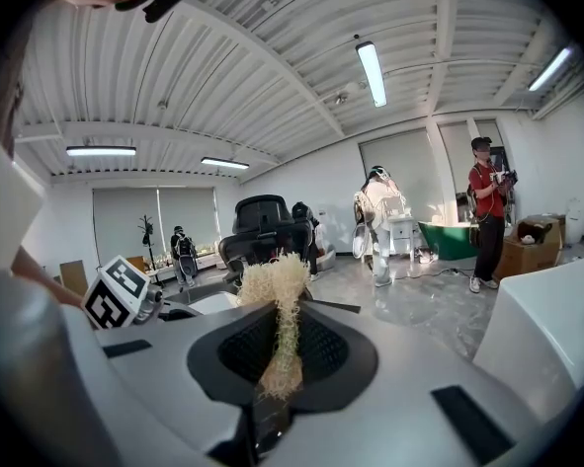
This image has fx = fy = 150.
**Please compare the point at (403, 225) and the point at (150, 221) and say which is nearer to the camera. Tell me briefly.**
Looks like the point at (403, 225).

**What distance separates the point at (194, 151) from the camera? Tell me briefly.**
2.68m.

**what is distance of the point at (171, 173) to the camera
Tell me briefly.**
Around 3.24m.

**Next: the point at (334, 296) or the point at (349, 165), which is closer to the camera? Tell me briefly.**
The point at (334, 296), by the look of it.

